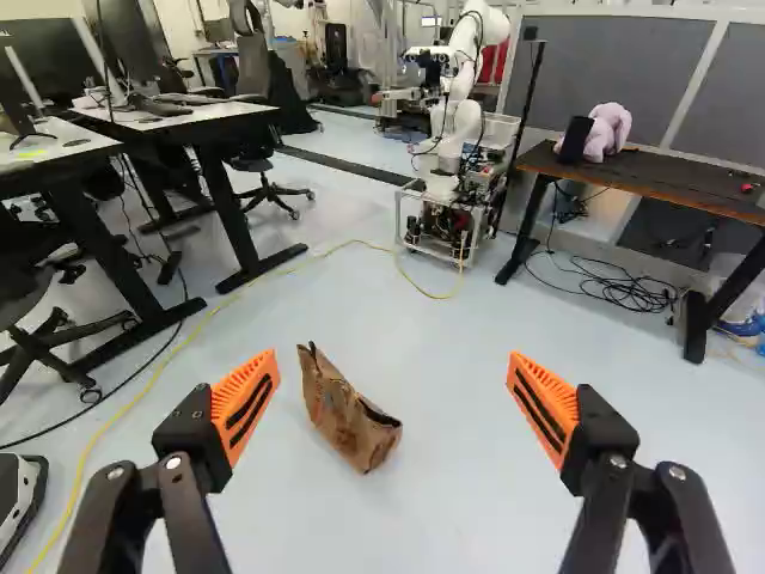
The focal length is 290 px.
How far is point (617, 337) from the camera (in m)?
1.300
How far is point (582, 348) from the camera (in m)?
1.255
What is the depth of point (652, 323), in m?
1.358
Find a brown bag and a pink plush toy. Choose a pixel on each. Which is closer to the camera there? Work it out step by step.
Brown bag: at (349, 421), depth ≈ 80.6 cm
Pink plush toy: at (610, 132), depth ≈ 122.0 cm
Comparison: 80.6 < 122.0
Closer to the camera: brown bag
